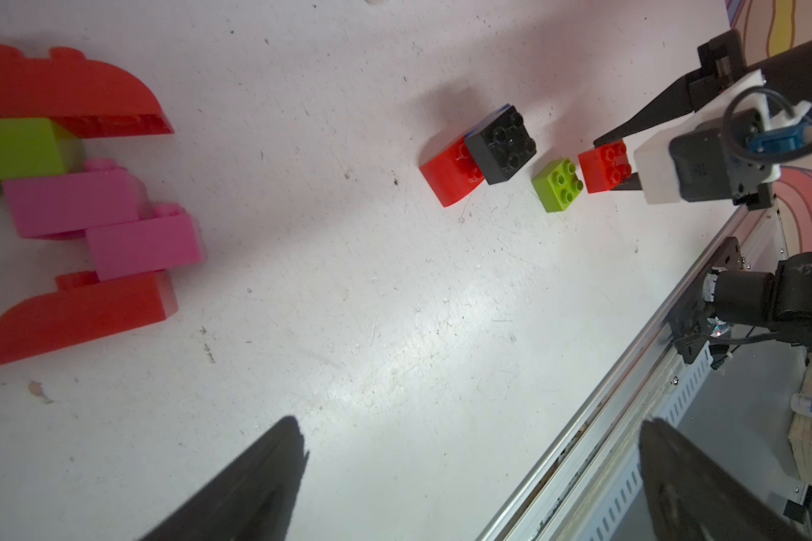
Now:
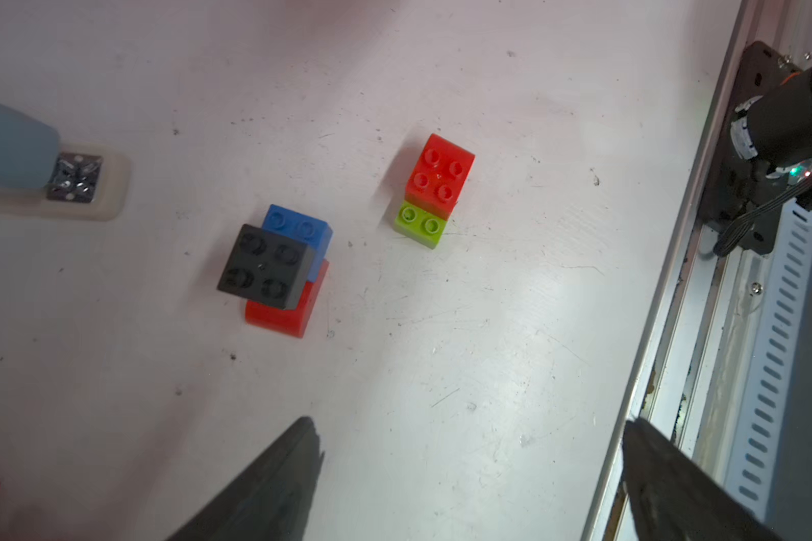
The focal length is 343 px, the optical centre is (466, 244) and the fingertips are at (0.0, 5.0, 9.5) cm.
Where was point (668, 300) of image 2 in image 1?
[632, 356]
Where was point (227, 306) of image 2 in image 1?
[410, 142]
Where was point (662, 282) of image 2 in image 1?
[634, 342]
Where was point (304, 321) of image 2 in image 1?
[456, 199]
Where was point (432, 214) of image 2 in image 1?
[572, 189]
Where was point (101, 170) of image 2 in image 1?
out of view
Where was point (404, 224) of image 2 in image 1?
[553, 183]
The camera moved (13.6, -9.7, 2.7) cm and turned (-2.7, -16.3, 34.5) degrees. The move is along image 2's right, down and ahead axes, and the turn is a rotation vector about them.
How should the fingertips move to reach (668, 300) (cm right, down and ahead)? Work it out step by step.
Same point in image 1: (632, 356)
Lens distortion: small
With the camera's turn undone = (632, 356) rotated by (2.7, 16.3, -34.5) degrees = (810, 192)
Shift in x = 810 - 668 = 142 px
Pixels from centre = 810 - 466 = 344 px
Depth = (focal length * move right - pixels from centre * move ahead) / shift = (343 * 13.6 - 344 * 2.7) / 142 = (4664.8 - 928.8) / 142 = 3736 / 142 = 26.3 cm
Right of the camera ≈ 15.5 cm
Down from the camera ≈ 4.0 cm
From the fingertips = (right, down, depth) - fingertips = (15.5, 4.0, 26.3) - (0.0, 5.0, 9.5) = (15.5, -1.0, 16.8) cm
Between the fingers? no
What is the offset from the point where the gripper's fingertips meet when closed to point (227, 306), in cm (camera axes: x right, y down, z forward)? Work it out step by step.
Same point in image 1: (410, 142)
Lens distortion: small
With the camera's turn undone = (410, 142) rotated by (2.7, 16.3, -34.5) degrees = (450, 149)
Shift in x = 450 - 227 = 223 px
Pixels from centre = 450 - 466 = -16 px
Depth = (focal length * move right - pixels from centre * move ahead) / shift = (343 * 13.6 - (-16) * 2.7) / 223 = (4664.8 - (-43.2)) / 223 = 4708 / 223 = 21.1 cm
Right of the camera ≈ -14.7 cm
Down from the camera ≈ 3.6 cm
From the fingertips = (right, down, depth) - fingertips = (-14.7, 3.6, 21.1) - (0.0, 5.0, 9.5) = (-14.7, -1.4, 11.6) cm
Between the fingers? no
